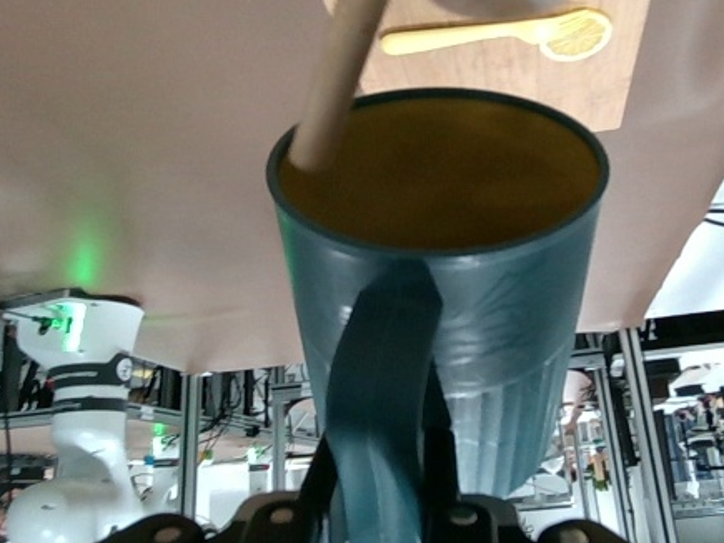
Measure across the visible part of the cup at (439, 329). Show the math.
True size: about 6.8 cm
Edges: (305, 358), (580, 299)
Size in pixels = sqrt((580 - 305)^2 + (358 - 299)^2) = 281 px
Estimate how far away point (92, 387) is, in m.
1.03
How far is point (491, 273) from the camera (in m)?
0.13
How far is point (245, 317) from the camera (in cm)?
127.8
